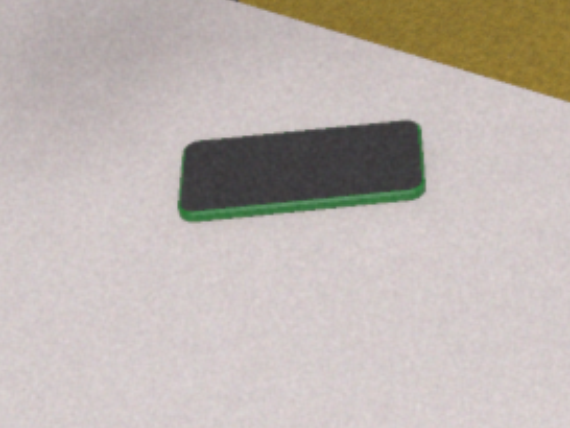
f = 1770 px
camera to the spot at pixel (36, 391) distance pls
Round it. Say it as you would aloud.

ninety-six centimetres

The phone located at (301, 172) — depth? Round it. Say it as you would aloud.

one hundred six centimetres

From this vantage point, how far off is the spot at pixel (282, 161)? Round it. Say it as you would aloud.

one hundred seven centimetres

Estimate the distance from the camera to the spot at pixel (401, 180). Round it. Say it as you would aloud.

one hundred four centimetres

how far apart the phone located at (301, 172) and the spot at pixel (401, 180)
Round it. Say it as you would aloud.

six centimetres

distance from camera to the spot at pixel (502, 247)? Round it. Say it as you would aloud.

ninety-nine centimetres

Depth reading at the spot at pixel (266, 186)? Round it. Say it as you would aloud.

one hundred five centimetres

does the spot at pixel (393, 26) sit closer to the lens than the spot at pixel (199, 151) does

no

